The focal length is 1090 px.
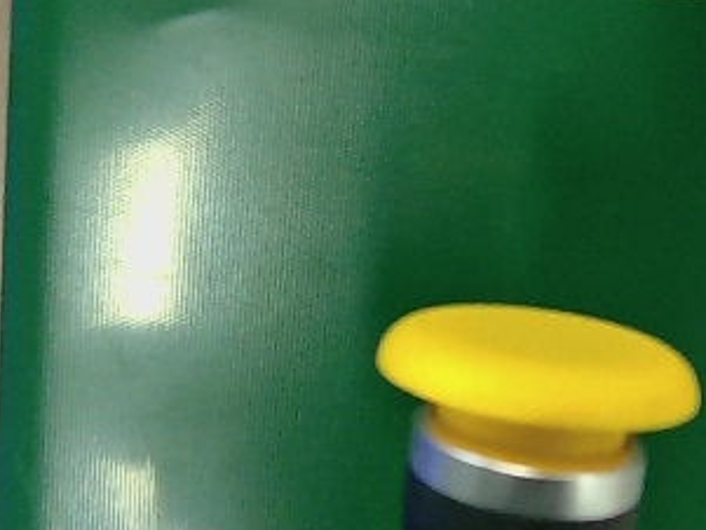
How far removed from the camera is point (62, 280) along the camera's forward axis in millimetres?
238

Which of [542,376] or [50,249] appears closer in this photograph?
[542,376]

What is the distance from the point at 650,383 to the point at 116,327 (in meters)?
0.132

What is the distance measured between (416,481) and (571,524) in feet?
0.072

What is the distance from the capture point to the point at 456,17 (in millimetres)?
224

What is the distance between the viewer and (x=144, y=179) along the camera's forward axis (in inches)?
9.18

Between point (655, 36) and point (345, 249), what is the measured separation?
0.079 meters

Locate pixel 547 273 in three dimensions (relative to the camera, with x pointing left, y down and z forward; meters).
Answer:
(-0.042, 0.002, 0.231)

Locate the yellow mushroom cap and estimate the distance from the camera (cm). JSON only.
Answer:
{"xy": [535, 374], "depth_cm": 14.1}

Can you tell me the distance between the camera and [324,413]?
24.0 cm

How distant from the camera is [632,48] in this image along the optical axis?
0.222 metres

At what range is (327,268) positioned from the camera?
23.5cm

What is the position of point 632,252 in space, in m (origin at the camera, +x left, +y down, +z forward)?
(-0.060, -0.003, 0.229)

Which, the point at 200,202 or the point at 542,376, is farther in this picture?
the point at 200,202

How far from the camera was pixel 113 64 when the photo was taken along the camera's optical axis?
229 mm

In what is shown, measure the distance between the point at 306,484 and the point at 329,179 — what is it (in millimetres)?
68

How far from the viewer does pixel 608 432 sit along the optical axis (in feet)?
0.465
